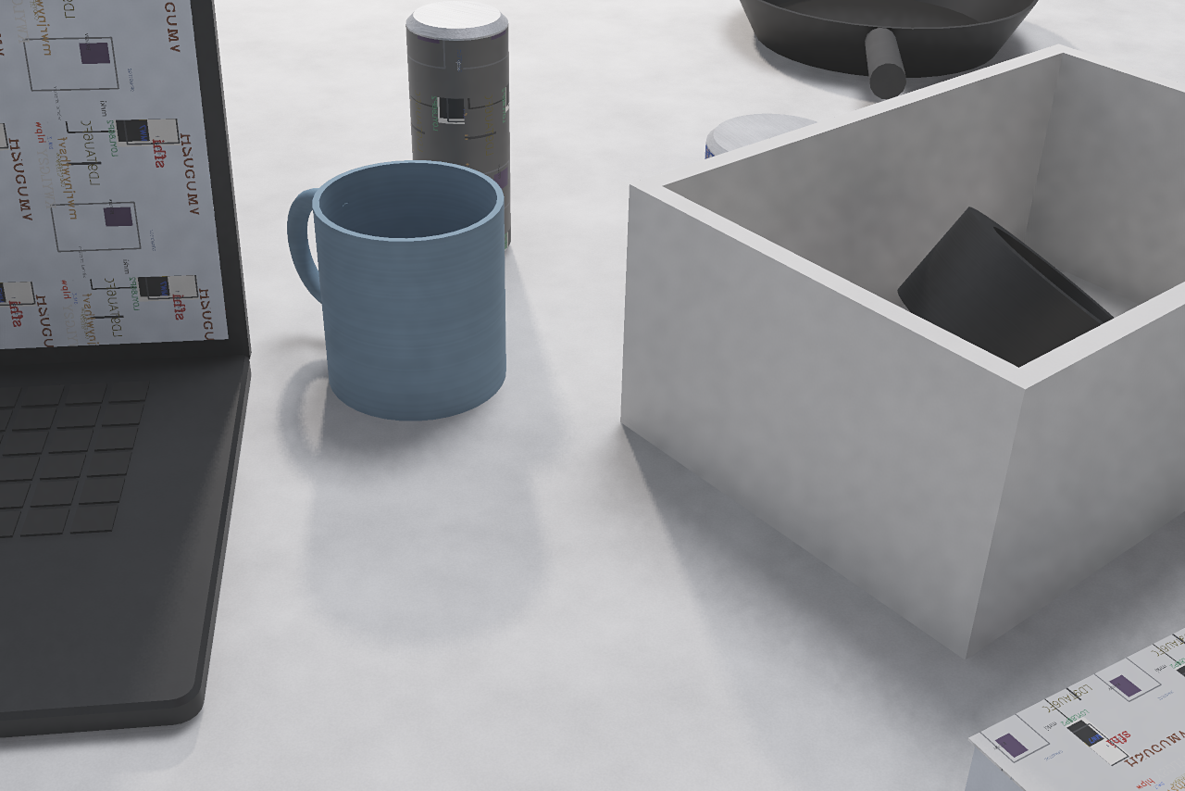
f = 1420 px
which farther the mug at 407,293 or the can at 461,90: the can
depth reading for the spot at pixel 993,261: 59.4 cm
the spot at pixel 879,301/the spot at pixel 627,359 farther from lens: the spot at pixel 627,359
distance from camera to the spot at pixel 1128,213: 74.4 cm
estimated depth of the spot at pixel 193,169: 63.8 cm
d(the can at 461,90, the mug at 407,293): 15.6 cm
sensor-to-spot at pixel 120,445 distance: 61.1 cm
